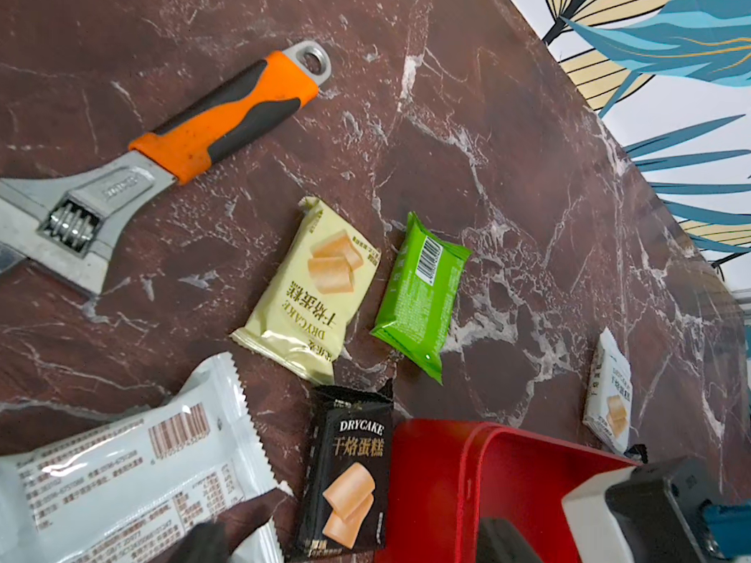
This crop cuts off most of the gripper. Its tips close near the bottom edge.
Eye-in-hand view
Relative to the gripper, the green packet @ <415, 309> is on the right.
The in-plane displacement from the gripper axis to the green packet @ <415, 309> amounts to 3.7 centimetres right and 5.2 centimetres down.
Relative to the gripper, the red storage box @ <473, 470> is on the right.
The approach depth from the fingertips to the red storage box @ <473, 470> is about 9.0 centimetres.
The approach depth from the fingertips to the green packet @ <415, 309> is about 16.6 centimetres.
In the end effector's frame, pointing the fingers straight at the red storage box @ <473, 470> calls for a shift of 5.5 centimetres right and 8.4 centimetres down.
